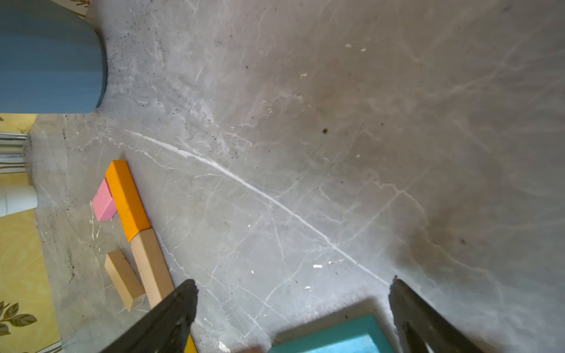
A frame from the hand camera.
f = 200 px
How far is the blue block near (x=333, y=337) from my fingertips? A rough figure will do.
My estimate: 5 cm.
